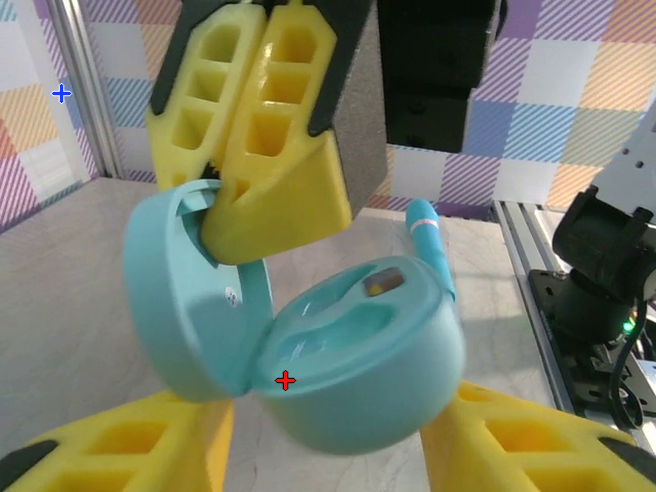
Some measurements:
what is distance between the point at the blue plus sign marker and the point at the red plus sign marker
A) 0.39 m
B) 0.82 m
B
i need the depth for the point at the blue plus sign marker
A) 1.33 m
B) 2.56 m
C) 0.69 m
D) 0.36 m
C
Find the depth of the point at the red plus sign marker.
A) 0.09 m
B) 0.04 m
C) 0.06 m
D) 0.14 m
C
